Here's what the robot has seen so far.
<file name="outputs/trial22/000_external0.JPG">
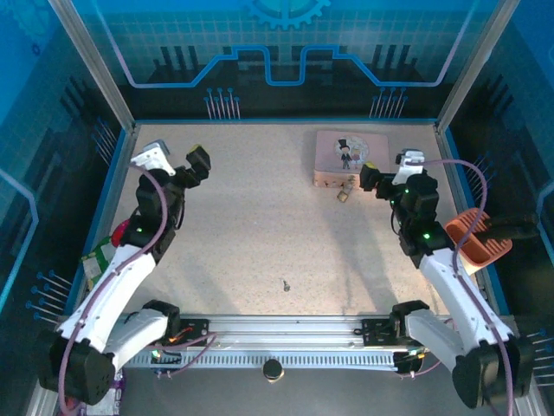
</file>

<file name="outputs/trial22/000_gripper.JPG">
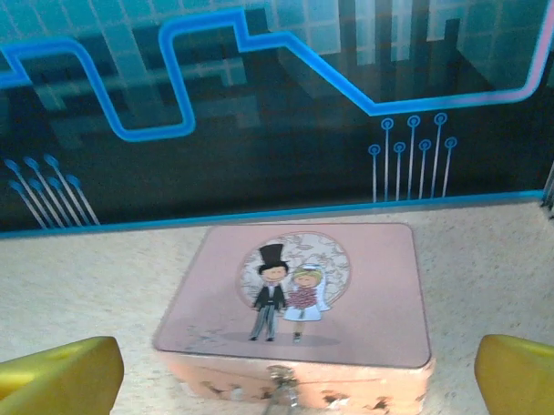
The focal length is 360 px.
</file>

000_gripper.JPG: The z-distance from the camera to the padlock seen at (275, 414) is 34 centimetres.
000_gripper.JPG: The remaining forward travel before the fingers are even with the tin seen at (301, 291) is 21 centimetres.
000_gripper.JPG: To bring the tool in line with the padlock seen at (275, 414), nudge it left.
